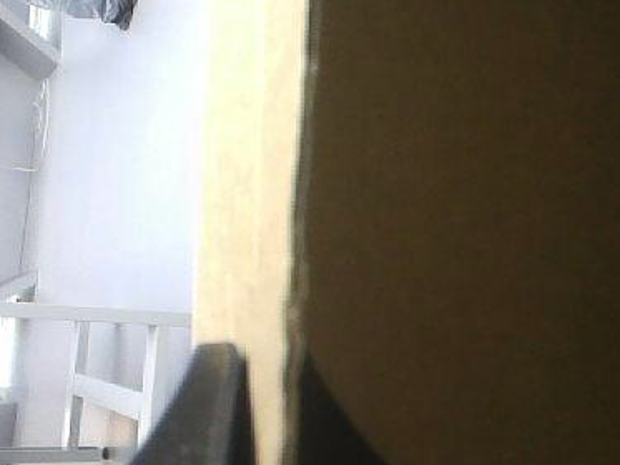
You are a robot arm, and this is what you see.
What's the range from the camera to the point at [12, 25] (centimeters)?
Approximately 439.8 centimeters.

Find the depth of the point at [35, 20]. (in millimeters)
Depth: 4515 millimeters.

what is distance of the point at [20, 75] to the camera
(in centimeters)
It's roughly 460.7 centimeters from the lens.

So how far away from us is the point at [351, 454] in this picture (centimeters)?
Maybe 8.7 centimeters.

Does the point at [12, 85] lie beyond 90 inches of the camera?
Yes

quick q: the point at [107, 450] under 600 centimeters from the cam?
Yes

